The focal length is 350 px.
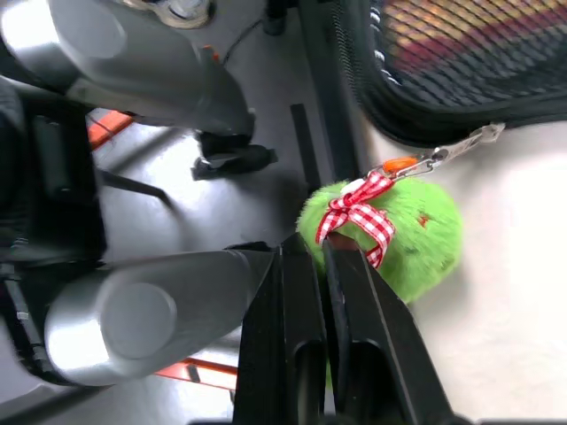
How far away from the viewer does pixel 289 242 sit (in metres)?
0.087

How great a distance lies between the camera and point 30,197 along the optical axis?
0.225 m

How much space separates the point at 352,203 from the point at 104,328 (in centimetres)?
20.9

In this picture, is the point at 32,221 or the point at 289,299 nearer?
the point at 289,299

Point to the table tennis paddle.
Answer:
(460, 36)

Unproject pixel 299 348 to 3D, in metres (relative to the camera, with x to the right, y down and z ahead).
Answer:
(0.004, 0.024, 0.061)

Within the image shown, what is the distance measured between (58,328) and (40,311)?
1.8cm

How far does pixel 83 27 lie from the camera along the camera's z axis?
0.255 m

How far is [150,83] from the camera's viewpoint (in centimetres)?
32.1

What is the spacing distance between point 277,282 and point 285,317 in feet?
0.035

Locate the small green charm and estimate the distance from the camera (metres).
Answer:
(391,235), 0.095 metres

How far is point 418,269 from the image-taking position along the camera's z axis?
0.341 ft

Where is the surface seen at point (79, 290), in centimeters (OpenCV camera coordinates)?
(-14.1, 5.5, 24.4)

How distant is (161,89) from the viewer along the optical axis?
0.340m

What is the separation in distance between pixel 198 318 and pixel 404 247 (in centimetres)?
23.3

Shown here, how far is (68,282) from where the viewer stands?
0.253m

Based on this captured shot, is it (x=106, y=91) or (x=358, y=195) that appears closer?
(x=358, y=195)

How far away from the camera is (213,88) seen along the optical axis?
0.425m

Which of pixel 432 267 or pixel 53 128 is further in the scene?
pixel 53 128
